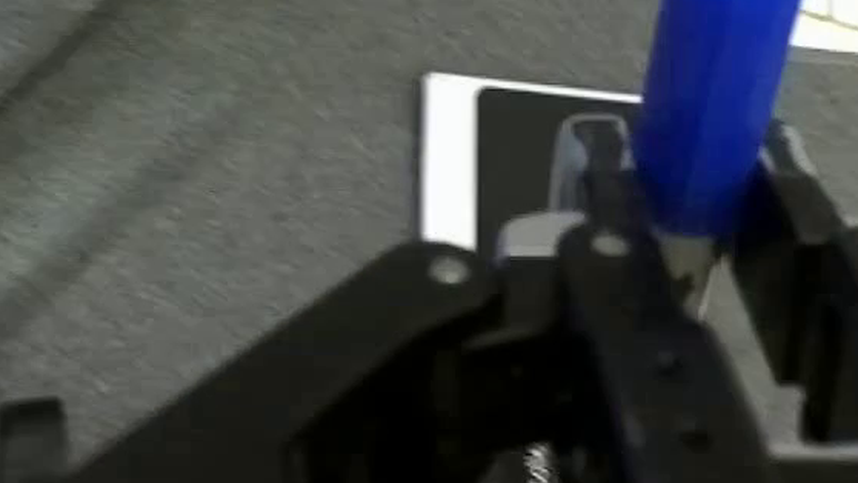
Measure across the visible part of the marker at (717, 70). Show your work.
Real size ≈ 1.7 cm
Edges: (651, 53), (779, 87)
Apparent size = sqrt((779 - 651)^2 + (87 - 53)^2) = 132 px
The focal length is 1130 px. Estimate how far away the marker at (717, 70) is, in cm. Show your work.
Depth = focal length * real size / apparent size = 1130 * 1.7 / 132 = 14.6 cm
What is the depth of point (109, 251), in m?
0.43
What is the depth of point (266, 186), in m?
0.46
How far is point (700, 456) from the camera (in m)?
0.09
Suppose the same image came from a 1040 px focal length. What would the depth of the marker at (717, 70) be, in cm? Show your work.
Depth = focal length * real size / apparent size = 1040 * 1.7 / 132 = 13.4 cm
